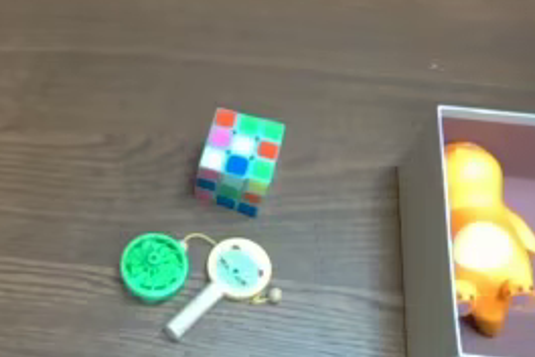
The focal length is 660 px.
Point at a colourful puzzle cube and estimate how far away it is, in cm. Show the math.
Position in the image: (246, 138)
Opposite edges: (226, 208), (251, 116)
Apparent size = sqrt((251 - 226)^2 + (208 - 116)^2) = 95 px
True size ≈ 7.6 cm
Depth = focal length * true size / apparent size = 660 * 7.6 / 95 = 52.8 cm
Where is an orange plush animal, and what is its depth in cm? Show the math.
Position in the image: (493, 238)
Opposite edges: (491, 154), (504, 313)
Apparent size = sqrt((504 - 491)^2 + (313 - 154)^2) = 160 px
True size ≈ 12.4 cm
Depth = focal length * true size / apparent size = 660 * 12.4 / 160 = 51.1 cm
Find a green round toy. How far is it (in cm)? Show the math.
Position in the image: (155, 258)
Opposite edges: (120, 267), (187, 267)
Apparent size = 187 - 120 = 67 px
True size ≈ 5.1 cm
Depth = focal length * true size / apparent size = 660 * 5.1 / 67 = 50.2 cm
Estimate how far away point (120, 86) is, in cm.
59.4
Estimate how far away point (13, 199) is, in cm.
54.4
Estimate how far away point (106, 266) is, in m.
0.525
